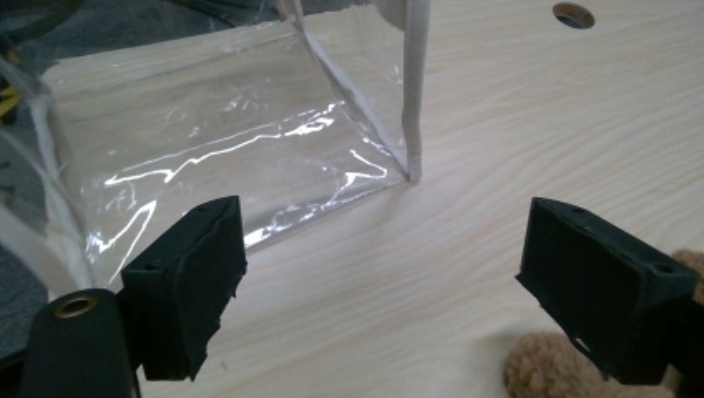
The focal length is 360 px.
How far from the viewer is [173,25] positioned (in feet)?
4.133

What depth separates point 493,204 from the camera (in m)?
0.286

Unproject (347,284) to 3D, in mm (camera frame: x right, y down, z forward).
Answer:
(-3, 58, 247)

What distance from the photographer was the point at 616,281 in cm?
6.8

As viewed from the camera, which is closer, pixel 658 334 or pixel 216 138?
pixel 658 334

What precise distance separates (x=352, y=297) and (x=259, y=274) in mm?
65

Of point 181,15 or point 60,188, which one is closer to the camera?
point 60,188

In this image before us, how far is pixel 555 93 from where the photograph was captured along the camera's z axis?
1.160ft

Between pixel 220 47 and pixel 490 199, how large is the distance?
0.287 m

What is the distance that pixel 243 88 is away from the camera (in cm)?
32.4

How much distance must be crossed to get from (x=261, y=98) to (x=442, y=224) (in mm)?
191

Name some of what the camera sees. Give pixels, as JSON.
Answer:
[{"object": "clear plastic bag", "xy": [206, 150]}]

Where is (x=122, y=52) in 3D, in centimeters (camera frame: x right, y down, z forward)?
(-21.4, -13.7, 33.3)

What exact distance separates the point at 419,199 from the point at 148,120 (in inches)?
9.16

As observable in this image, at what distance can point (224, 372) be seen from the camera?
216 millimetres

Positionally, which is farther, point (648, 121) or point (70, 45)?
point (70, 45)

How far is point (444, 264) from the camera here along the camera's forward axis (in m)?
0.259

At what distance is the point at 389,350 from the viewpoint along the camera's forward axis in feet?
0.750
